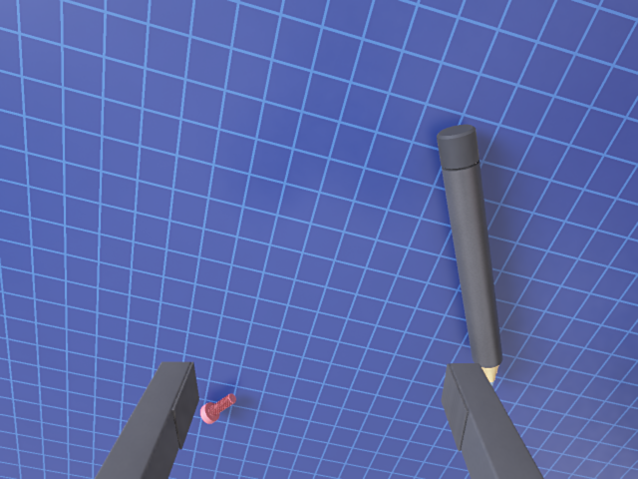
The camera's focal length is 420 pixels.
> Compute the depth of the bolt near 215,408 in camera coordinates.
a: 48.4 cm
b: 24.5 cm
b: 24.5 cm
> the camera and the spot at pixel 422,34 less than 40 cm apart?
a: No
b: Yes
b: Yes
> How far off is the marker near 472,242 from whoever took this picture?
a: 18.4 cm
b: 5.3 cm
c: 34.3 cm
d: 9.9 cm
a: 18.4 cm
